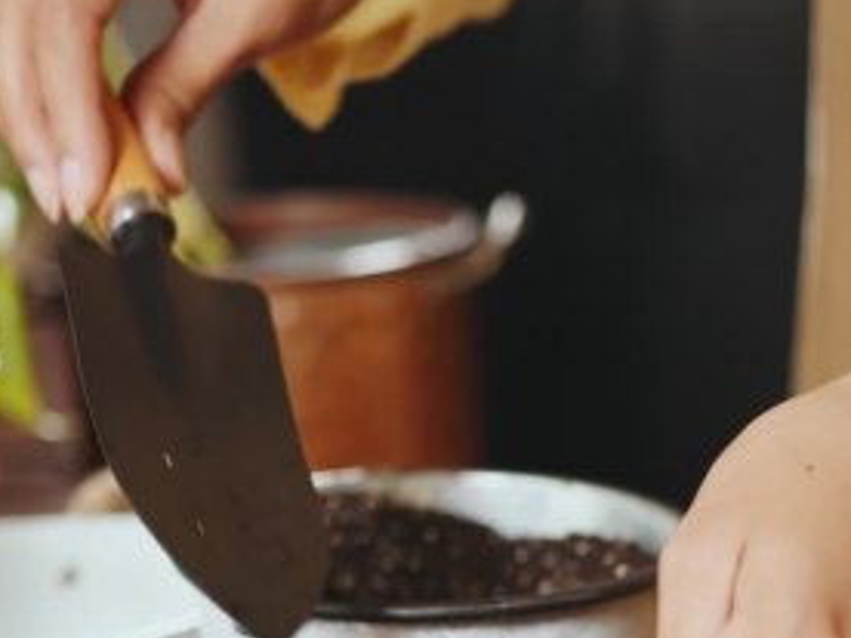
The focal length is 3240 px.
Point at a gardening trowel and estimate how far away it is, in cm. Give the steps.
Location: (195, 408)
Opposite edges: (109, 106), (288, 636)
Size in the image = √((288 − 109)² + (636 − 106)²) = 559 px
True size ≈ 16.7 cm
Depth = focal length × true size / size in the image = 3240 × 16.7 / 559 = 96.8 cm
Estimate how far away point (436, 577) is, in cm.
107.3
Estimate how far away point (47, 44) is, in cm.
102.5
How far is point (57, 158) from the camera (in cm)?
101.8
